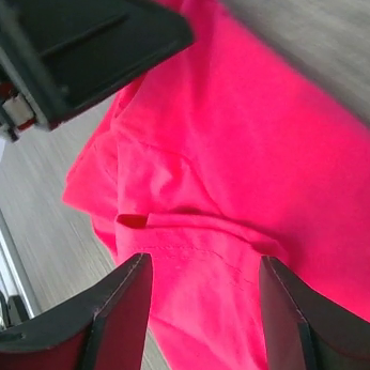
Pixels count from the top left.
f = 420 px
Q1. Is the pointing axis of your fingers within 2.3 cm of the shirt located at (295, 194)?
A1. no

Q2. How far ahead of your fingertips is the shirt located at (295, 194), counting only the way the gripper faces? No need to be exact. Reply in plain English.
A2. The gripper's remaining advance to be level with the shirt located at (295, 194) is 4 cm.

